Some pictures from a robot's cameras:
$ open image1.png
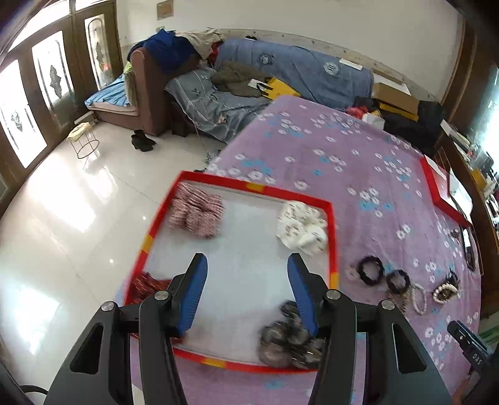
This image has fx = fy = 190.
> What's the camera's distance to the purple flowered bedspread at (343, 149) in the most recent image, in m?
0.455 meters, roughly.
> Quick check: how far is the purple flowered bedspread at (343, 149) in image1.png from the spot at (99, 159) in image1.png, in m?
Just about 2.117 meters.
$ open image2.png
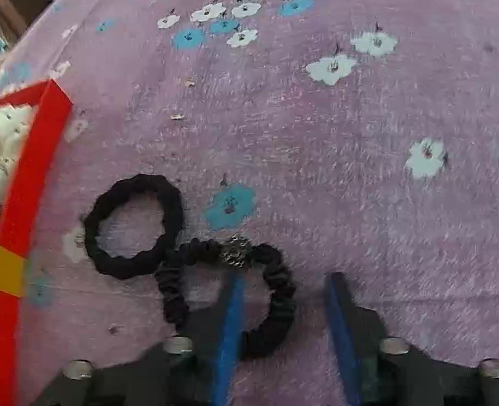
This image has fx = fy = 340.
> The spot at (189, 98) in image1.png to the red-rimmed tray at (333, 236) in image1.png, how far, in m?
Roughly 1.505 meters in a straight line.
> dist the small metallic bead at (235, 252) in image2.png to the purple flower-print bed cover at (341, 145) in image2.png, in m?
Best guess: 0.070 meters.
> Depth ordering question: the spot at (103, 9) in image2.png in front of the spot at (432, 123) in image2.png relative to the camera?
no
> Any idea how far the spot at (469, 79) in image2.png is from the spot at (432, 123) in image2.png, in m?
Around 0.043 meters, point to point.
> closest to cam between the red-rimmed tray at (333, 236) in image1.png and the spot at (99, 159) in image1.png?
It's the red-rimmed tray at (333, 236) in image1.png.
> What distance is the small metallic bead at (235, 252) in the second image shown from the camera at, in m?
0.138 meters from the camera.
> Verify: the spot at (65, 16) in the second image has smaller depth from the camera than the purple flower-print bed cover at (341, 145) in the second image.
no
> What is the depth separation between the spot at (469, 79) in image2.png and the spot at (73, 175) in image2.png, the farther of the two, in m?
by 0.047 meters
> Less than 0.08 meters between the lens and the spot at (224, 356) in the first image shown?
no
